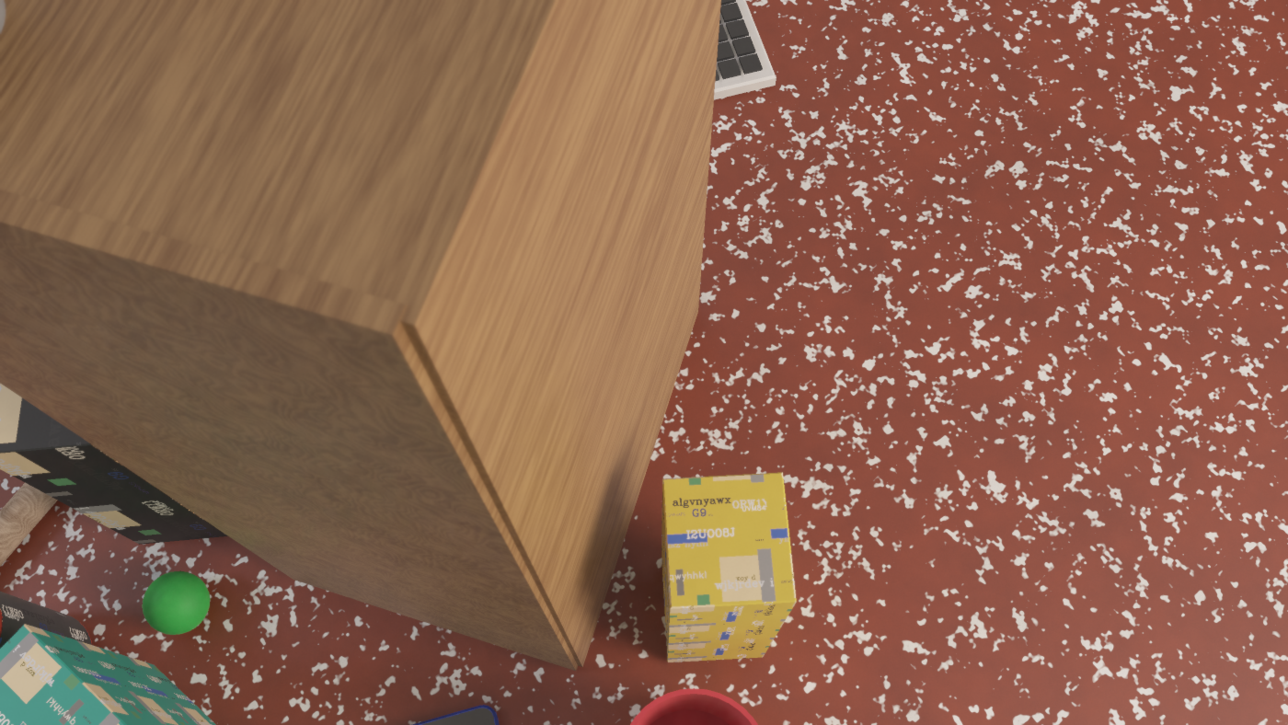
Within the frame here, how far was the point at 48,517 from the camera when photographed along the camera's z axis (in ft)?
2.621

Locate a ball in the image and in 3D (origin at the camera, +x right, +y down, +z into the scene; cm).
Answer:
(176, 603), at (-31.3, 16.1, 73.2)

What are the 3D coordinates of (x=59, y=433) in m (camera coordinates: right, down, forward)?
(-0.323, 0.039, 0.603)

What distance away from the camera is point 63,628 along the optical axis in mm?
725

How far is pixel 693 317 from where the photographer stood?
2.729 feet

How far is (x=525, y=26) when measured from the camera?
10.60 inches

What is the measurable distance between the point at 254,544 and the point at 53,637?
0.118 meters

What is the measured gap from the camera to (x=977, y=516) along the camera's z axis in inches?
31.09

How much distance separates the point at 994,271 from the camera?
2.843 feet

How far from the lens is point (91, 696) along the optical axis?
1.923 ft

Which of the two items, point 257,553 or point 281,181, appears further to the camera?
point 257,553

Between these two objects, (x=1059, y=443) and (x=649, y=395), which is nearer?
(x=649, y=395)

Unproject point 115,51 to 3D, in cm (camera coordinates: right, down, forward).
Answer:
(-13.0, -7.6, 26.8)

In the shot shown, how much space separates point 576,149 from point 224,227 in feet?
0.392

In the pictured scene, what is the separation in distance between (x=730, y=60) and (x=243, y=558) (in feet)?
1.827

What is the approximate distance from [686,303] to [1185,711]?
1.425ft

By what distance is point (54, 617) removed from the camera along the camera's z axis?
28.50 inches

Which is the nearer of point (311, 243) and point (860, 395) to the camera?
point (311, 243)
